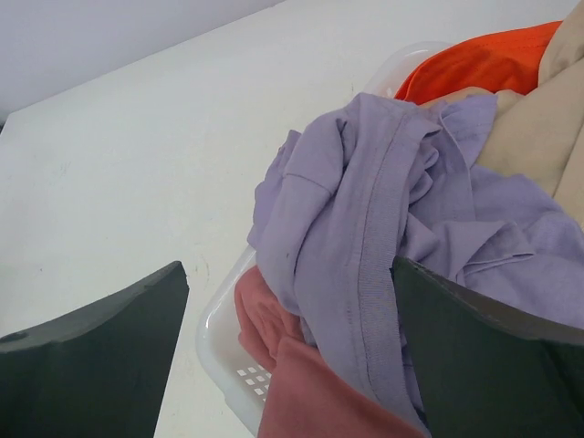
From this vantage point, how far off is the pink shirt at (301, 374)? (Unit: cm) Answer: Estimated at 23 cm.
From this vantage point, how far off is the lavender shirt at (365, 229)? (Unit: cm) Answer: Estimated at 19 cm.
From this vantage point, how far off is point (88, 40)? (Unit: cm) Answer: Estimated at 69 cm.
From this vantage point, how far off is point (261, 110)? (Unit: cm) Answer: Estimated at 56 cm.
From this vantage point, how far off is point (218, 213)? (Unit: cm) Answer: Estimated at 49 cm.
